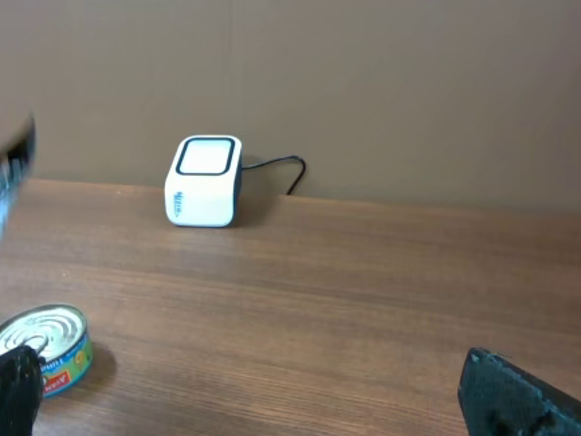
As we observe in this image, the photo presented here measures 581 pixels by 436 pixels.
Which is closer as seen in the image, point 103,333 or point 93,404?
point 93,404

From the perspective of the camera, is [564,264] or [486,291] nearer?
[486,291]

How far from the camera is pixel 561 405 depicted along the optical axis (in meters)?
0.071

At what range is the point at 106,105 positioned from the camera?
64.8cm

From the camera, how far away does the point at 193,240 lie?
52.3 cm

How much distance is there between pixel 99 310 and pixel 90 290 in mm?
39

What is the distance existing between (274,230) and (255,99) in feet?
0.633

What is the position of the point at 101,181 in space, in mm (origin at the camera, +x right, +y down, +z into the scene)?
(-321, -61, 711)

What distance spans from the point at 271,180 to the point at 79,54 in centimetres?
34.5

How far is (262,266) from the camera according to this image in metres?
0.475

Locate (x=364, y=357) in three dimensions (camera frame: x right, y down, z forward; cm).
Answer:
(5.8, 11.1, 35.6)

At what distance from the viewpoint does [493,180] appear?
605 mm

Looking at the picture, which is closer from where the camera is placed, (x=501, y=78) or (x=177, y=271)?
(x=177, y=271)

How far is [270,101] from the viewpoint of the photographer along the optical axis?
1.986ft

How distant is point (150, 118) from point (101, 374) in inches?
16.67

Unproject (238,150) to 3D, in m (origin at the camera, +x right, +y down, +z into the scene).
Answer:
(-0.071, -0.090, 0.580)

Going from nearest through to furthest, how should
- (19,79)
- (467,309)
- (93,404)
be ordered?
(93,404), (467,309), (19,79)

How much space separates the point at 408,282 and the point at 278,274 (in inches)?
5.17

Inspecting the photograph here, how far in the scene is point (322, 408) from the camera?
310 millimetres

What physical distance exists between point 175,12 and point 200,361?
0.461 metres

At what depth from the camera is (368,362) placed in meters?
0.350

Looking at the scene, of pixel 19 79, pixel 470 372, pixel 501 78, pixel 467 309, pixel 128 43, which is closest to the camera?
pixel 470 372

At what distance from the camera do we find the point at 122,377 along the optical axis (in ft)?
1.080
